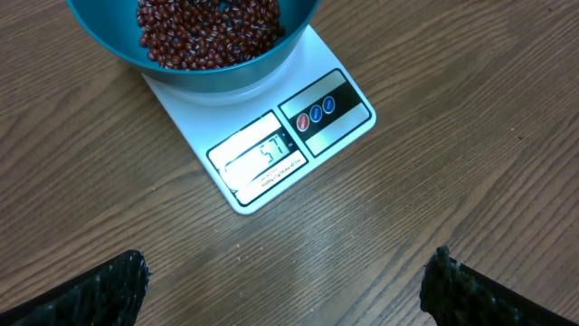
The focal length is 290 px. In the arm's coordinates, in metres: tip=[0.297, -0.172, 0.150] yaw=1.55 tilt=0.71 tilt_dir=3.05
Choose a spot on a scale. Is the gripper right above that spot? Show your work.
Scale: at (264, 130)
Going straight down, the gripper lands at: (277, 251)
Gap right in the picture: about -0.014 m
Gap up in the picture: about 0.099 m
Picture right, in the arm's axes = (cos(yaw), sin(yaw)) = (cos(1.55), sin(1.55)) = (0.021, 1.000)
Picture up, in the arm's axes = (-sin(yaw), cos(yaw)) = (-1.000, 0.021)
Move = gap right * picture right + gap up * picture up = -0.014 * (0.021, 1.000) + 0.099 * (-1.000, 0.021) = (-0.099, -0.012) m
Target = tip + move = (0.297, -0.172) + (-0.099, -0.012) = (0.198, -0.184) m
Distance to move = sqrt((-0.099)^2 + (-0.012)^2) = 0.100 m
Lined up (within 0.02 m)? 0.100 >= 0.02, so no
